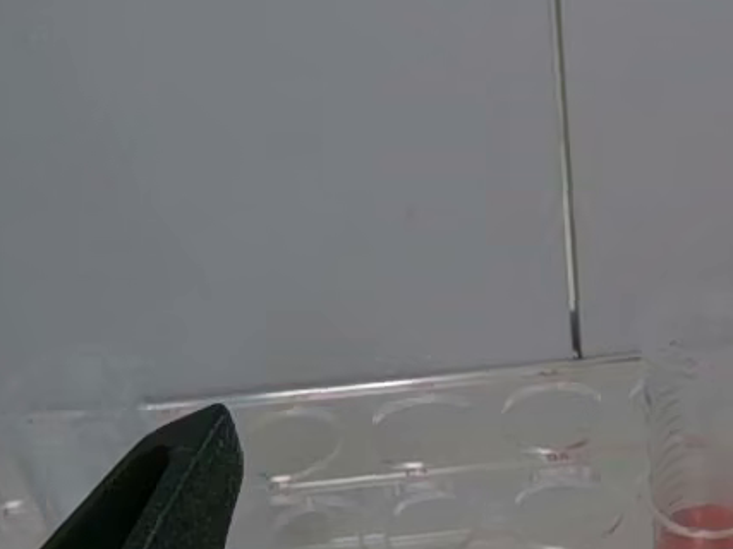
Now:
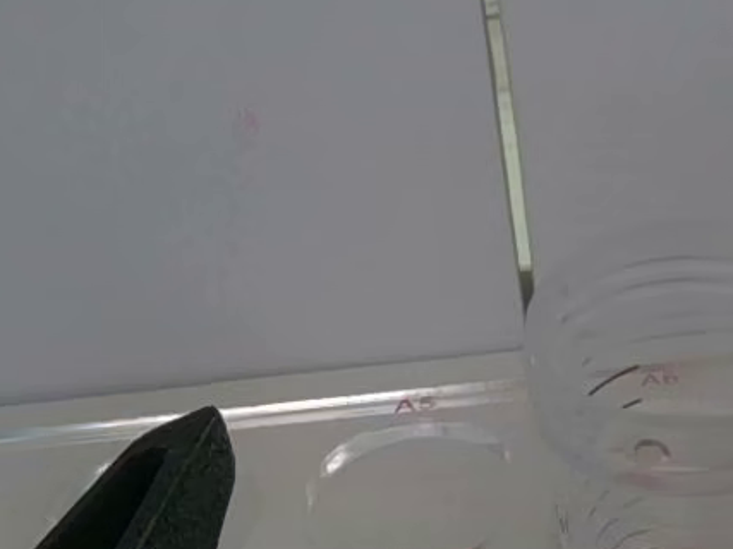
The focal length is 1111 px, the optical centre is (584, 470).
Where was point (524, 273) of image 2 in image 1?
[573, 312]
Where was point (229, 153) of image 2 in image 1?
[394, 229]
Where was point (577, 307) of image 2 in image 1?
[605, 329]
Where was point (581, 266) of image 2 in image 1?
[608, 302]
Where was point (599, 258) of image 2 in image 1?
[621, 297]
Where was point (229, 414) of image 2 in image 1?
[377, 396]
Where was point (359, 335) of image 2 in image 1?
[462, 346]
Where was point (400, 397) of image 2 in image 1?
[491, 385]
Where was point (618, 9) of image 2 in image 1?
[638, 148]
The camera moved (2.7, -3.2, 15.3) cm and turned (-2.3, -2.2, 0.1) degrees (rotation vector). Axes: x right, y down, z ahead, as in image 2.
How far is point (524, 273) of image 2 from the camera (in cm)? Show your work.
Same point in image 1: (573, 312)
Lens distortion: small
With the camera's turn undone = (573, 312) rotated by (2.3, 2.2, -0.1) degrees = (615, 266)
Disparity in x = 615 - 524 = 91 px
Pixels from centre = 615 - 584 = 31 px
Depth = (focal length × move right - pixels from centre × move ahead) / disparity = (1111 × 2.7 - 31 × 15.3) / 91 = (2999.7 - 474.3) / 91 = 2525.4 / 91 = 27.8 cm
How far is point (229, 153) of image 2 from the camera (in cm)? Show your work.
Same point in image 1: (394, 229)
Lens distortion: small
With the camera's turn undone = (394, 229) rotated by (2.3, 2.2, -0.1) degrees = (436, 184)
Disparity in x = 436 - 229 = 207 px
Pixels from centre = 436 - 584 = -148 px
Depth = (focal length × move right - pixels from centre × move ahead) / disparity = (1111 × 2.7 - (-148) × 15.3) / 207 = (2999.7 - (-2264.4)) / 207 = 5264.1 / 207 = 25.4 cm
